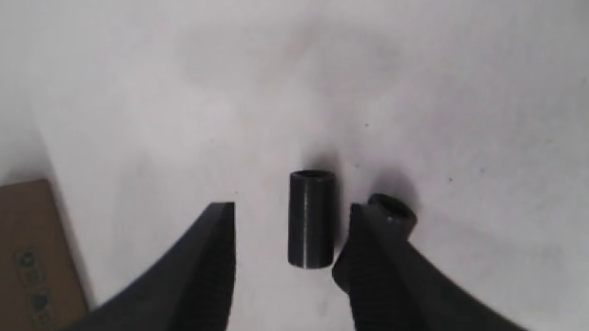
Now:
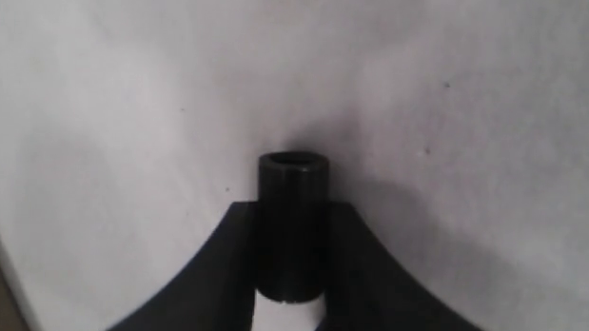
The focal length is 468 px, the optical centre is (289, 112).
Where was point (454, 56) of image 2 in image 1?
[370, 92]
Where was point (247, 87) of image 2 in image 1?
[258, 108]
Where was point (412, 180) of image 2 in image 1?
[350, 164]
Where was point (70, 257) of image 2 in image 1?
[142, 220]
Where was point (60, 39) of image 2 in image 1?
[147, 78]
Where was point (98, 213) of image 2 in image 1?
[162, 189]
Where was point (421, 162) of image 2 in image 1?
[354, 153]
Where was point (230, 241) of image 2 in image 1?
on the gripper
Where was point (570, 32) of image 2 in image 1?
[428, 80]
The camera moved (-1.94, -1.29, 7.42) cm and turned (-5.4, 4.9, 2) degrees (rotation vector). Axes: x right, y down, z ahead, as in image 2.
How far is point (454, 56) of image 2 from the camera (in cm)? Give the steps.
In image 1: (370, 92)
Lens distortion: small
Corrected for the turn = (370, 92) rotated by (5.4, -4.9, -2) degrees = (328, 46)
Shift in x = 328 - 454 = -126 px
Pixels from centre = 328 - 289 = 39 px
Depth = (focal length · move right - pixels from centre · move ahead) / shift = (468 · (-1.94) - 39 · 7.42) / (-126) = (-907.92 - 289.38) / (-126) = -1197.3 / (-126) = 9.5 cm
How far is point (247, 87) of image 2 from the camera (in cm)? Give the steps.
In image 1: (258, 108)
Lens distortion: small
Corrected for the turn = (258, 108) rotated by (5.4, -4.9, -2) degrees = (216, 65)
Shift in x = 216 - 247 = -31 px
Pixels from centre = 216 - 289 = -73 px
Depth = (focal length · move right - pixels from centre · move ahead) / shift = (468 · (-1.94) - (-73) · 7.42) / (-31) = (-907.92 - (-541.66)) / (-31) = -366.26 / (-31) = 11.8 cm
